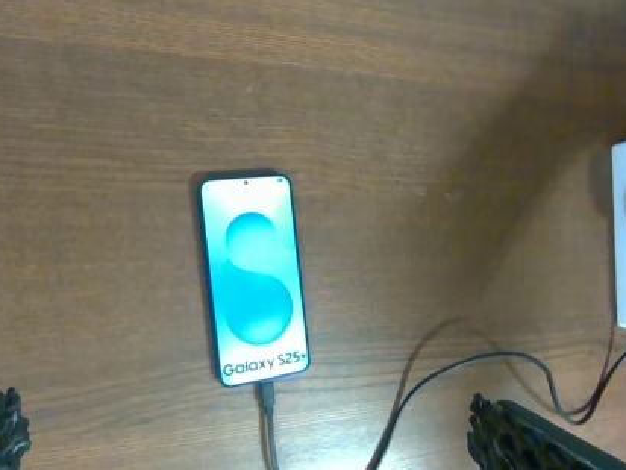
(1) Estimate the distance between the camera and the phone.
Solution: 38.1 centimetres
(2) What is the true length of the phone, not its size in pixels?
Solution: 15.7 centimetres
(3) Confirm or deny: the phone is wider than 4.9 centimetres. True or false?
Solution: True
